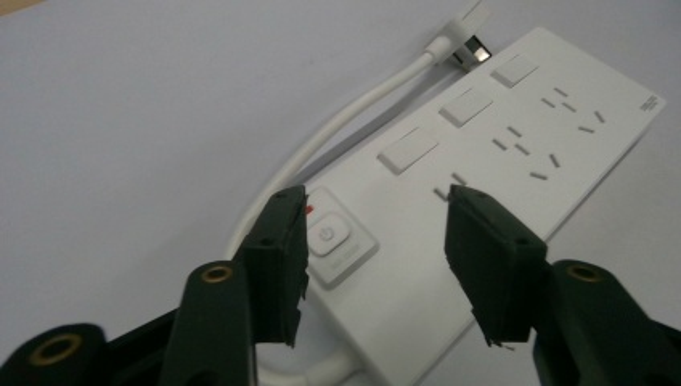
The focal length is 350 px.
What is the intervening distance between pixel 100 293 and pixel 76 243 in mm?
30

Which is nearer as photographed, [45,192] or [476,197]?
[476,197]

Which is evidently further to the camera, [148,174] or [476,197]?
[148,174]

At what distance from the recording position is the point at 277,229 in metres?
0.080

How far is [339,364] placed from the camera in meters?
0.133

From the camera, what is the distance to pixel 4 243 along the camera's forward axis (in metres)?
0.165

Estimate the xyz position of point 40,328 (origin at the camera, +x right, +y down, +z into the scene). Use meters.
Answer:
(-0.127, 0.058, 0.147)

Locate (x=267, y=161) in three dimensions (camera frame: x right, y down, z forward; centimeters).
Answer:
(-4.0, -1.7, 19.2)

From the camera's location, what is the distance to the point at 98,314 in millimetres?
151

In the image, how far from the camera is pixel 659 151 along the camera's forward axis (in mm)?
205

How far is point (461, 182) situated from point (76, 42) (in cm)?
26.4

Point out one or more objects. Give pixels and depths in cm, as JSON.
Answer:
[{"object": "power strip", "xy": [514, 137], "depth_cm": 17.4}]

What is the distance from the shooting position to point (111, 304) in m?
0.153

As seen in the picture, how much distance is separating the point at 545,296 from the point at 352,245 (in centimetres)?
8.0

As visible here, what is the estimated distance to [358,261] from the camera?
0.455 feet

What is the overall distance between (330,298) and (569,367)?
0.278 feet

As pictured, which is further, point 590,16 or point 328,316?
point 590,16

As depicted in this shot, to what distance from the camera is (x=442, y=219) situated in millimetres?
150
